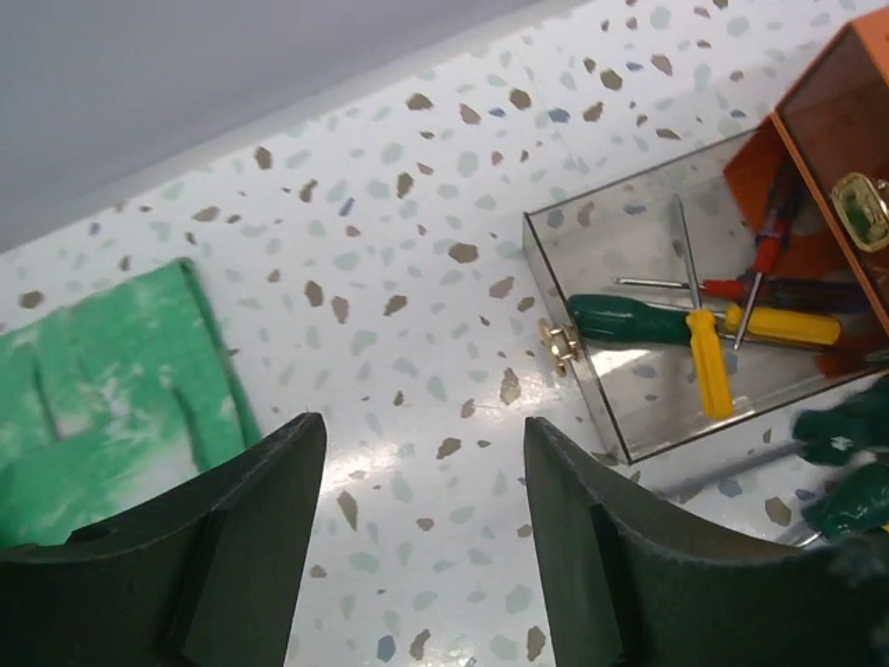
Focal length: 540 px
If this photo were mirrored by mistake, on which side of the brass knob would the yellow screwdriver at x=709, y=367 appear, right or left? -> left
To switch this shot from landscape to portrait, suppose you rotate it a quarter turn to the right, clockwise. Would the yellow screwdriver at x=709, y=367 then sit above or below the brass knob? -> below
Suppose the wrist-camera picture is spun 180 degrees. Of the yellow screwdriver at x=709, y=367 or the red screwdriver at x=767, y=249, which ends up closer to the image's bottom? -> the red screwdriver
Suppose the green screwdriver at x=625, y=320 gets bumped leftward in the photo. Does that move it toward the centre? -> yes
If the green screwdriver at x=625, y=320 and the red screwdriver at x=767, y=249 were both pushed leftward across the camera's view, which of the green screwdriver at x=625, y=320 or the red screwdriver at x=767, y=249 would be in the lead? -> the green screwdriver
